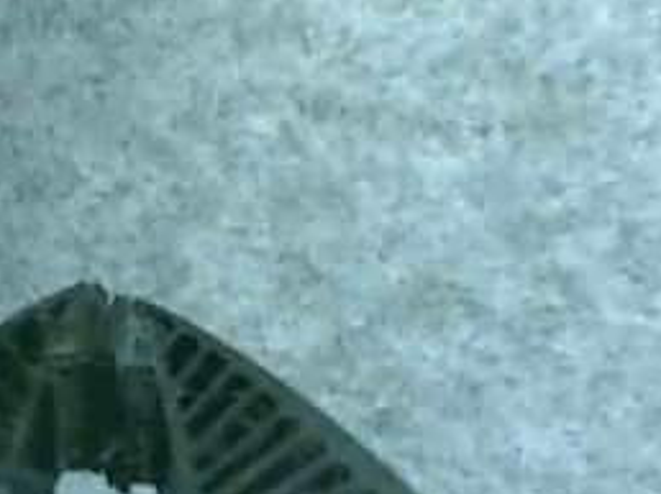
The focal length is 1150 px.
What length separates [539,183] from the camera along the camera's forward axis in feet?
0.499

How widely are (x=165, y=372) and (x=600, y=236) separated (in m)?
0.062

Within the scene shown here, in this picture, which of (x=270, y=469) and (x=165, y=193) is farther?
(x=165, y=193)

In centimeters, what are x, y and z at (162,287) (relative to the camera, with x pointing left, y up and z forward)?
(2.2, -0.5, 15.2)

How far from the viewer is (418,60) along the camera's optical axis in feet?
0.508

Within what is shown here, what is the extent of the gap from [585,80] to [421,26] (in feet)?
0.072

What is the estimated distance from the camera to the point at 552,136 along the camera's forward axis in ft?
0.501

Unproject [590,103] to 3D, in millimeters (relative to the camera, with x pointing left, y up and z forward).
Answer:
(-33, 19, 153)

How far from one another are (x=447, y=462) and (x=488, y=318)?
0.018 meters

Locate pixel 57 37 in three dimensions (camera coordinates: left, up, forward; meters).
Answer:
(0.038, 0.029, 0.158)

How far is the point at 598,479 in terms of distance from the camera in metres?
0.147

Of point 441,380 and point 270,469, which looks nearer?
point 270,469

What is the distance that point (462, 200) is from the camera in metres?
0.152

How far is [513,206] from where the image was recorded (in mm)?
152

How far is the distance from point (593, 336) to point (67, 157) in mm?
71

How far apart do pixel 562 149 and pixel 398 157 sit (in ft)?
0.068

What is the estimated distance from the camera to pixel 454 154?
0.502 ft

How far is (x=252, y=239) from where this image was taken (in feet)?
0.500

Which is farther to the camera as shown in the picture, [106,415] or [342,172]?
[342,172]

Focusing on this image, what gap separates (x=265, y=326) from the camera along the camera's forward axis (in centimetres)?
15.1

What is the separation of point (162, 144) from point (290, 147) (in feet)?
0.057
